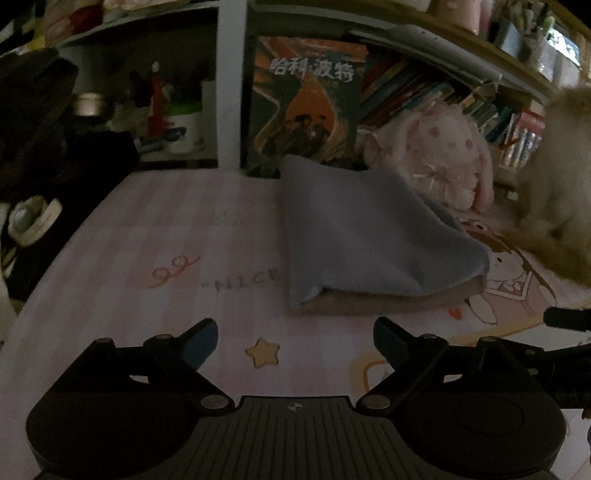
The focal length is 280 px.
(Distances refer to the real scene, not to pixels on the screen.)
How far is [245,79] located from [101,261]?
1.104 ft

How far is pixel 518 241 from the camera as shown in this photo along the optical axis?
0.370 m

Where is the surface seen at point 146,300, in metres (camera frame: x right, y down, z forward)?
(-0.136, 0.041, 0.222)

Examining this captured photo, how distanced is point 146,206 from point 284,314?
25.6cm

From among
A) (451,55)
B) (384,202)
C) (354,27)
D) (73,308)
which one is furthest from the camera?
(354,27)

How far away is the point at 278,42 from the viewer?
1.062 feet

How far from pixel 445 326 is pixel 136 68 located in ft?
2.569

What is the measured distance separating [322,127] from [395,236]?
226mm

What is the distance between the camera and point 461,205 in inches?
16.10

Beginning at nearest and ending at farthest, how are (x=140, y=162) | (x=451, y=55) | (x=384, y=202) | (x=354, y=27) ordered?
(x=384, y=202) < (x=451, y=55) < (x=354, y=27) < (x=140, y=162)

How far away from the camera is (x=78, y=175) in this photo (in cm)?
30.0

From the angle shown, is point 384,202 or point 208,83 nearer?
point 384,202

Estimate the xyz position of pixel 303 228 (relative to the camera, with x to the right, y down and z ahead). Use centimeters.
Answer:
(0.6, -2.4, 24.1)

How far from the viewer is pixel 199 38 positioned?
0.448 metres

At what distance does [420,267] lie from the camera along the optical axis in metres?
0.215

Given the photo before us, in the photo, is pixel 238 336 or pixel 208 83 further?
pixel 208 83

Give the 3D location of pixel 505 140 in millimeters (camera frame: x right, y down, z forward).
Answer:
(498, -272, 477)

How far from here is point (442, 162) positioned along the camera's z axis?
1.264 ft

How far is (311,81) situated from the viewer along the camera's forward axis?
1.147ft

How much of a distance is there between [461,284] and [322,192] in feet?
0.555

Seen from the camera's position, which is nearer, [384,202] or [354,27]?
[384,202]

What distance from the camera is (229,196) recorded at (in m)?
0.374

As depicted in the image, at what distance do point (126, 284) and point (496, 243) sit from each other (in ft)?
1.654
